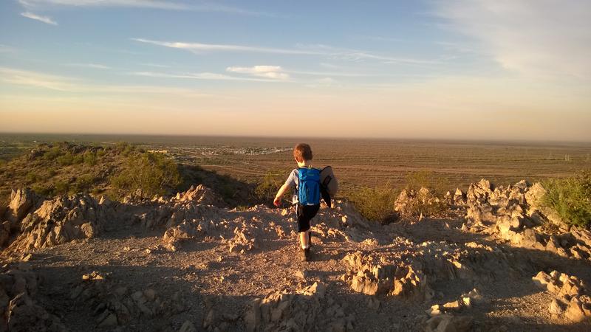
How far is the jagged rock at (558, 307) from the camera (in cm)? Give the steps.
Edges: (549, 303), (564, 310)
Physical span ≈ 25.3 cm
Span in the image = √((564 − 549)² + (310 − 303)²) = 17 px
Focal length ≈ 370 px
Distance = focal length × physical span / span in the image = 370 × 25.3 / 17 = 550.6 cm
